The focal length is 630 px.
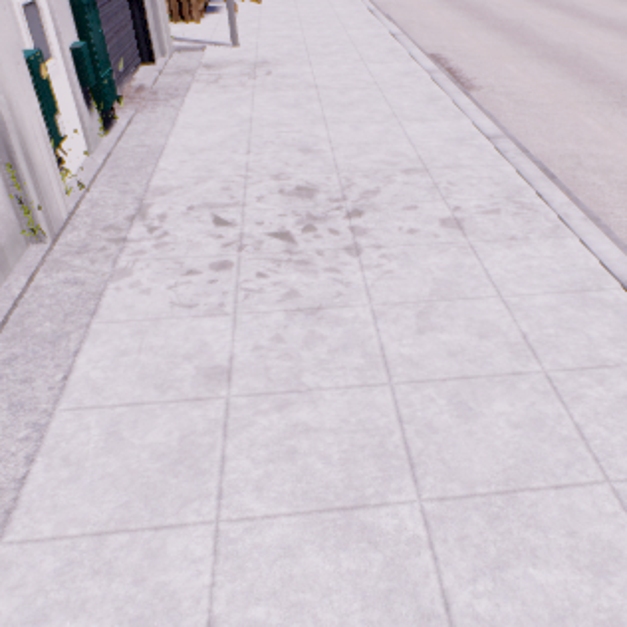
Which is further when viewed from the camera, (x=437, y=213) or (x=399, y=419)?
(x=437, y=213)

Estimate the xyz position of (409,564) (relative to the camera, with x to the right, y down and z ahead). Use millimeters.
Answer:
(550, 1433, 3402)

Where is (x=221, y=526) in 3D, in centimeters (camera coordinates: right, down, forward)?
(-54, 130, 376)

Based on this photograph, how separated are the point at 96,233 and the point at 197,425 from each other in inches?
167

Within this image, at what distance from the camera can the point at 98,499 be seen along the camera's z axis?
405 cm

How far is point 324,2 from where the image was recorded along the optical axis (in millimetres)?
25472

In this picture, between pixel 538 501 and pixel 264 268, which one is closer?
pixel 538 501

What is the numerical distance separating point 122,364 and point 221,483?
1.72m

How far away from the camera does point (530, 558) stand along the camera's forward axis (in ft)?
11.0

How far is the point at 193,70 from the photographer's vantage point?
16133 mm

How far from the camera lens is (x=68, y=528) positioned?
3.85m

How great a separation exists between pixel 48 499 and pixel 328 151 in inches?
284

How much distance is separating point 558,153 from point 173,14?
14749 mm

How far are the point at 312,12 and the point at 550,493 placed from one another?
22.4 metres

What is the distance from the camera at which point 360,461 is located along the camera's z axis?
4.17 meters

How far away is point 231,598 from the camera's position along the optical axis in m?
3.32

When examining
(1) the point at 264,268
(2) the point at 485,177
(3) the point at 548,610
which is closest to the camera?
(3) the point at 548,610

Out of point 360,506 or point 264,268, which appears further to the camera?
point 264,268

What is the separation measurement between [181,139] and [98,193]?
2054 mm

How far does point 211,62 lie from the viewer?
16.1 meters

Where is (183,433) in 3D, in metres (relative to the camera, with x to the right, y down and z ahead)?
(-0.90, 0.88, 4.55)

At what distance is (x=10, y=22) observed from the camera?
749 cm

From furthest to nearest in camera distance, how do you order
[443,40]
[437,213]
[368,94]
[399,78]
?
[443,40]
[399,78]
[368,94]
[437,213]
